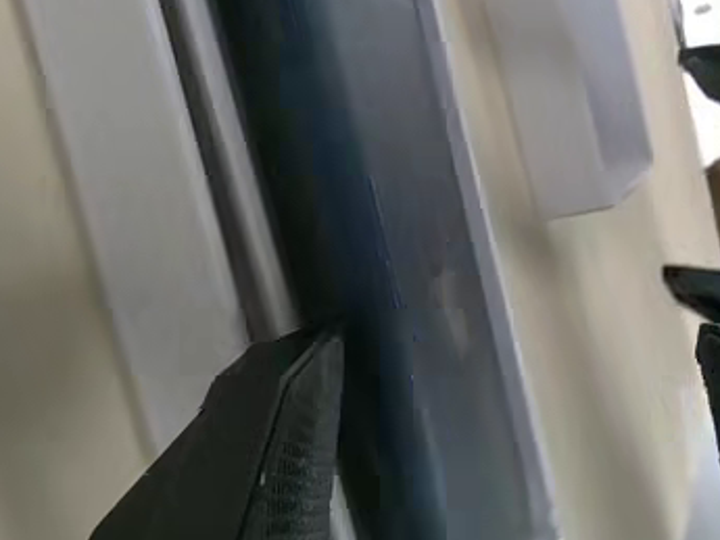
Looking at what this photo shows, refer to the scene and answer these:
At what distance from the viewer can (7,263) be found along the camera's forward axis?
0.111 metres

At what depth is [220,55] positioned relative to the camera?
0.108 metres

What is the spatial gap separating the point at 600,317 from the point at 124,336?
0.278 m

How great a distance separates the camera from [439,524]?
0.111 meters

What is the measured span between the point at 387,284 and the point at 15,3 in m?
0.064

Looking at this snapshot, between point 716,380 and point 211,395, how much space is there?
0.188ft

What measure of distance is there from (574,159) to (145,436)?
24.5cm

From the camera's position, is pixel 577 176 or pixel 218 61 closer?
pixel 218 61

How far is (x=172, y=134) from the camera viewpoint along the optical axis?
11.1 centimetres

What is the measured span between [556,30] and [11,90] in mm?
252

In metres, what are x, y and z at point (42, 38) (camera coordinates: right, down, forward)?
(-0.043, -0.032, 0.117)

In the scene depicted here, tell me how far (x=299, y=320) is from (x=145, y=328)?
0.023 m

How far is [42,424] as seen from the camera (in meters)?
0.111

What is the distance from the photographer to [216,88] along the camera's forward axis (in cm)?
10.7

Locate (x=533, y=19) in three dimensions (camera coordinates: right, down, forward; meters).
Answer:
(0.069, -0.100, 0.322)

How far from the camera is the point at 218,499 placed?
6.8cm

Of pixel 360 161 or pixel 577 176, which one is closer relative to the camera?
pixel 360 161

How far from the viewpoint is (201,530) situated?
66 millimetres

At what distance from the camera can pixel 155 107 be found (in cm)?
11.1

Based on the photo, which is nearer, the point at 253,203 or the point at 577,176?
the point at 253,203

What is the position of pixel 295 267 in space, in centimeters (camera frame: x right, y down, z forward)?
(-0.8, 0.0, 10.9)
